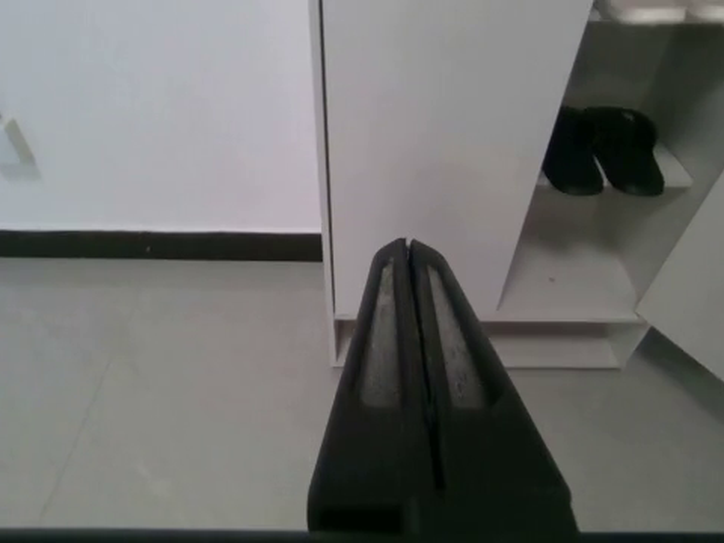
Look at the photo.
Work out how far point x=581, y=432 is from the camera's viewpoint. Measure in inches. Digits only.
30.3
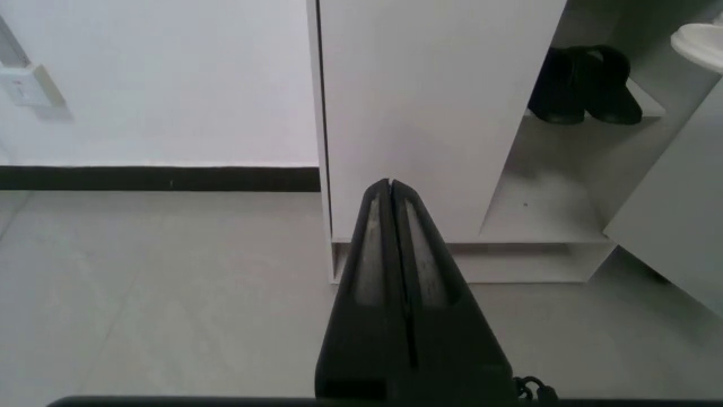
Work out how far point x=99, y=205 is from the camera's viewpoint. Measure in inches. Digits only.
33.0
